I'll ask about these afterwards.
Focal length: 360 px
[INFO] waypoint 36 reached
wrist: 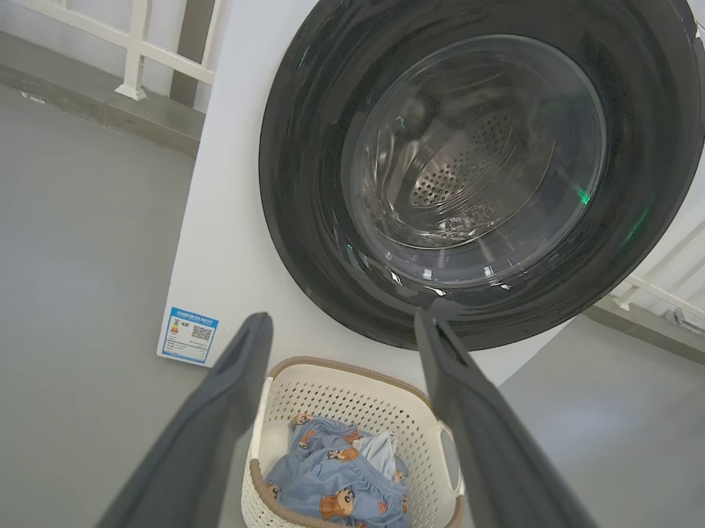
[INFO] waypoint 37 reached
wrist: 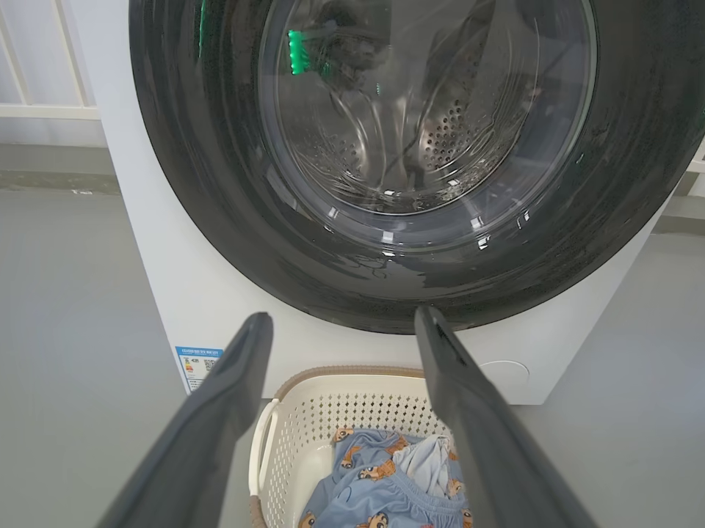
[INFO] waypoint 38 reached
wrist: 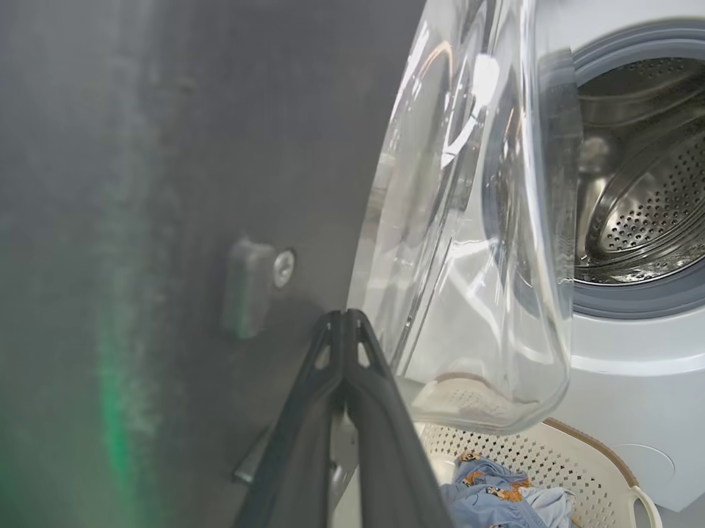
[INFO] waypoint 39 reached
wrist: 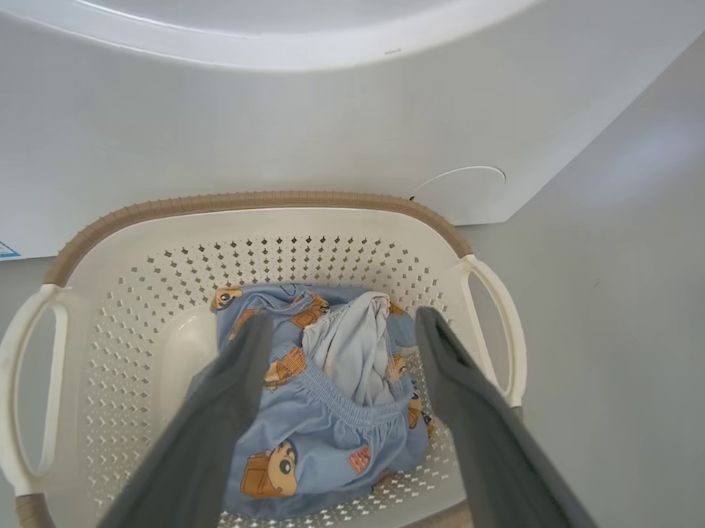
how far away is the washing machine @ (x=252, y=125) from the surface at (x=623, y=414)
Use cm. 46.1 cm.
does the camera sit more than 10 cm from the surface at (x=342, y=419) Yes.
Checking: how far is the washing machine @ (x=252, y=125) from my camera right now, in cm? 21.8 cm.
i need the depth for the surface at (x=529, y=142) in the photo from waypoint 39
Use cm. 28.8 cm.
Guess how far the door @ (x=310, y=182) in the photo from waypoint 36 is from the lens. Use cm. 36.8 cm.
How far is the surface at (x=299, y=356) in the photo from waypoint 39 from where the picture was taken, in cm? 25.3 cm.
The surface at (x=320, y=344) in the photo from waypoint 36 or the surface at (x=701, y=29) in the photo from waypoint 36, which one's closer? The surface at (x=701, y=29) in the photo from waypoint 36.
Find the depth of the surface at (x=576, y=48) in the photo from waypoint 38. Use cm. 34.2 cm.
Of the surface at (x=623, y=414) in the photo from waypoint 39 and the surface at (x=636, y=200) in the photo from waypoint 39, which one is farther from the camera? The surface at (x=636, y=200) in the photo from waypoint 39.
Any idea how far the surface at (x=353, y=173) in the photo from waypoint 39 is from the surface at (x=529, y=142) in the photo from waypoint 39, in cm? 14.4 cm.
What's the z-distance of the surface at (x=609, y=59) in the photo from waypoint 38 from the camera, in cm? 33.6 cm.
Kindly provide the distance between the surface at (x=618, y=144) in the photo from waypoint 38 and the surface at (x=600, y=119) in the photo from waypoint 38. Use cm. 5.7 cm.
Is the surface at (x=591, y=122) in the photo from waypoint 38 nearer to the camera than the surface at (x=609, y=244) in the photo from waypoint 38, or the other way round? The surface at (x=591, y=122) in the photo from waypoint 38.
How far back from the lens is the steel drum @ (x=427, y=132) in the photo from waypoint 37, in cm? 36.7 cm.
